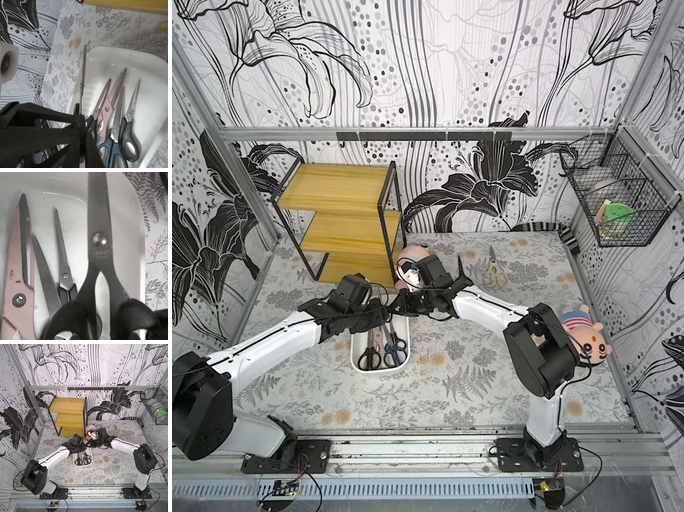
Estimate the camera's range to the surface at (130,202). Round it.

~16 cm

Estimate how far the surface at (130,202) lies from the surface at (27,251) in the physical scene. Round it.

~10 cm

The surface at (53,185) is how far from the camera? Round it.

~18 cm

